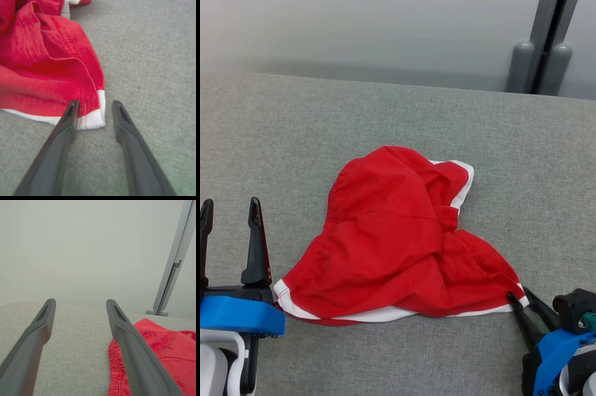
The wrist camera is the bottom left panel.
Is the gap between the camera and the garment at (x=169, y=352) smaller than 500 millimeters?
Yes
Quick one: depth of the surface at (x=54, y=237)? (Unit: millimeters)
I'd estimate 603 millimeters.
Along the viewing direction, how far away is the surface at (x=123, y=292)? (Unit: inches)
Roughly 28 inches from the viewpoint.
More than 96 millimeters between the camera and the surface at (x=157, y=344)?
Yes
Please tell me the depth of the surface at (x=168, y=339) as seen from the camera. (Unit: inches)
I'd estimate 9 inches.
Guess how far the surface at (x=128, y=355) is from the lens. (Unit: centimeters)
Maybe 7 centimeters.
